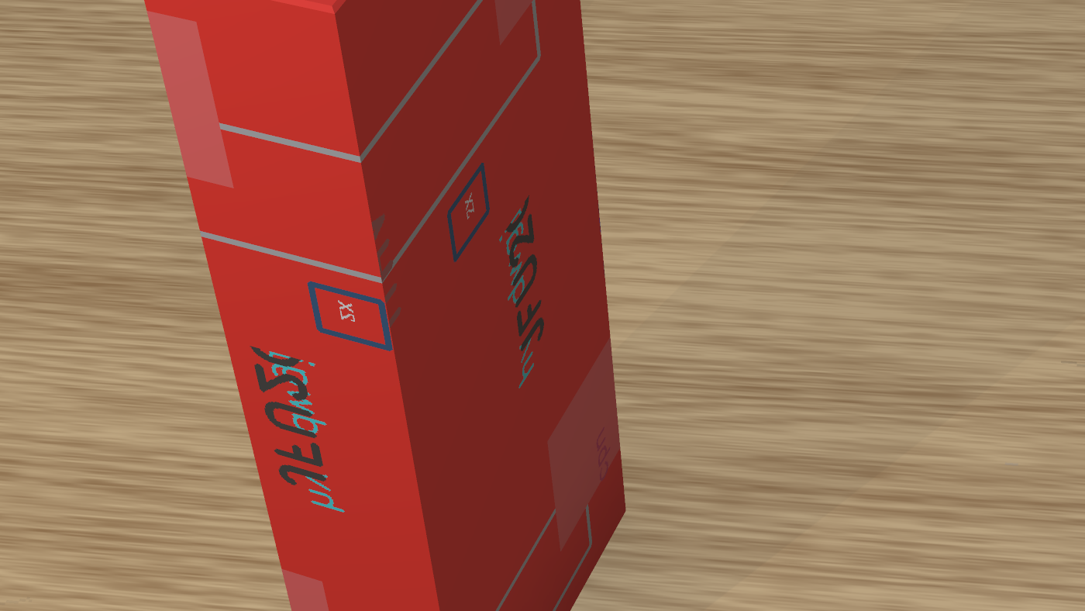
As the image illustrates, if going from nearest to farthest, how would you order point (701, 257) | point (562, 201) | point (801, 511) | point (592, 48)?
1. point (562, 201)
2. point (801, 511)
3. point (701, 257)
4. point (592, 48)

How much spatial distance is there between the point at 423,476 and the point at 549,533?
0.255 feet

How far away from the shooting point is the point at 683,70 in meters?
0.689

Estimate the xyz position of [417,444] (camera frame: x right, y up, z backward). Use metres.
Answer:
(-0.023, -0.025, -0.447)

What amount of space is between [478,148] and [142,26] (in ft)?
1.014

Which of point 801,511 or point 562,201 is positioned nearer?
point 562,201

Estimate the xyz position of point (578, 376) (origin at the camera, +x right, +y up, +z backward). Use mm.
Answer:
(8, -15, -518)

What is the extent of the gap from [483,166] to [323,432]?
0.058 metres

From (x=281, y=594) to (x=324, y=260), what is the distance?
0.533 feet

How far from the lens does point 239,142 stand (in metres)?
0.407

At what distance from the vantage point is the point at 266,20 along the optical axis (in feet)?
1.261

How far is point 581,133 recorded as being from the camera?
0.486 metres

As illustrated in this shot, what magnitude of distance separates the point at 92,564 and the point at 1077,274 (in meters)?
0.254

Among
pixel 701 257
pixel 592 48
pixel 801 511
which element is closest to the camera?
pixel 801 511

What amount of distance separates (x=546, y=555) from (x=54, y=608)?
4.76 inches

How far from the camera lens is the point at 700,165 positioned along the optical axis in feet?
2.160

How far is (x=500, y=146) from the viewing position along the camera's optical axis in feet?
1.474

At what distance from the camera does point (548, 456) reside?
0.512 m

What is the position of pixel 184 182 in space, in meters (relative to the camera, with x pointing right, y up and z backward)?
(-0.099, 0.034, -0.671)

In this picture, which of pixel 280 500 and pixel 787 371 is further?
pixel 787 371

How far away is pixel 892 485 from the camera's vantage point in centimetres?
57.0

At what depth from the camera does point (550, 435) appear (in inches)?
20.11
